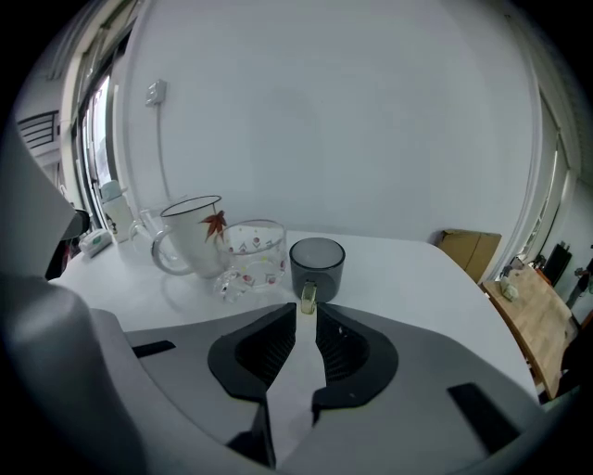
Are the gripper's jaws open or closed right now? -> The gripper looks closed, with its jaws meeting in the middle.
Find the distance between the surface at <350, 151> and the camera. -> about 323 mm
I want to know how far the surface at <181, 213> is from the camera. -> about 114 mm
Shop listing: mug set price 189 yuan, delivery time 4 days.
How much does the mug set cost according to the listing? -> 189 yuan
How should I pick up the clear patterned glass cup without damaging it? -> Grip it gently and keep it upright, since glass can crack or slip.
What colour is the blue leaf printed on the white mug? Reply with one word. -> Red
